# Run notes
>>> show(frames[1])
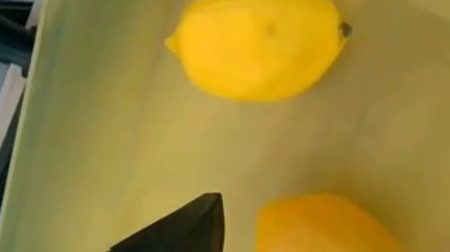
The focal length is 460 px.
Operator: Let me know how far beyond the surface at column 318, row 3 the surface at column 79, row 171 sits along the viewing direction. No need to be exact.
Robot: The surface at column 79, row 171 is farther by 8 cm.
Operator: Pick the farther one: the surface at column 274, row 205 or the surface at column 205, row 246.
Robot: The surface at column 274, row 205 is farther.
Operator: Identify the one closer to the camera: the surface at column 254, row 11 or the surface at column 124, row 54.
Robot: The surface at column 254, row 11, it seems.
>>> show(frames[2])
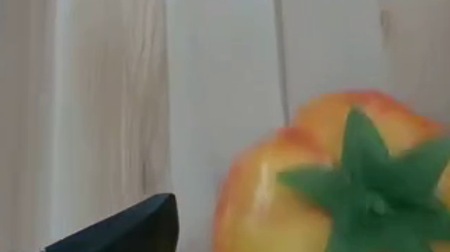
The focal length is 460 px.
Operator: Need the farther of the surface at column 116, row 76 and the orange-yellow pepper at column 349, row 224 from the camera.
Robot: The surface at column 116, row 76 is farther.
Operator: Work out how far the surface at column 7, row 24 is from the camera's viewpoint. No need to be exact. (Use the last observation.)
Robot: About 20 cm.
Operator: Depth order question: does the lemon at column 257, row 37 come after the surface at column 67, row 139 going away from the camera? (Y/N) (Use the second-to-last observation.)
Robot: N
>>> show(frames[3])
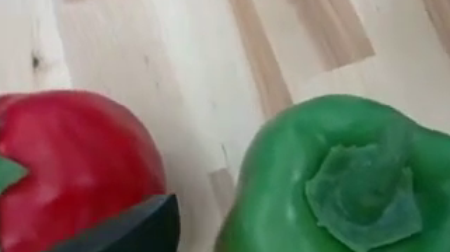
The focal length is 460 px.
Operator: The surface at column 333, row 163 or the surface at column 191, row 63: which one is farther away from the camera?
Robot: The surface at column 191, row 63 is deeper.
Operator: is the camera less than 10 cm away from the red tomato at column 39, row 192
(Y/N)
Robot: N
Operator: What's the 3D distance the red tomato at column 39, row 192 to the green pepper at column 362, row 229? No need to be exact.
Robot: Somewhere around 9 cm.
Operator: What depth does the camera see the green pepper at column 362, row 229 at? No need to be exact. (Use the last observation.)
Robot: The camera is 10 cm from the green pepper at column 362, row 229.
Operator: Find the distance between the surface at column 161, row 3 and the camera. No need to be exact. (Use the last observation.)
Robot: It's 22 cm away.
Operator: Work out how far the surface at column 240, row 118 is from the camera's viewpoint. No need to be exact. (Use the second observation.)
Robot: Approximately 18 cm.
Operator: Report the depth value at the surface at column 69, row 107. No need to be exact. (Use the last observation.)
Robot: Around 14 cm.
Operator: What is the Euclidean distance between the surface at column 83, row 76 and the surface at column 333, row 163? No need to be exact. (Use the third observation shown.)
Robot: roughly 14 cm
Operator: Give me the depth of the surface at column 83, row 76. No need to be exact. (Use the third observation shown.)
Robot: About 21 cm from the camera.
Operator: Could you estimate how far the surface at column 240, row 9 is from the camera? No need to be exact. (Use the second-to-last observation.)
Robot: Close to 19 cm.
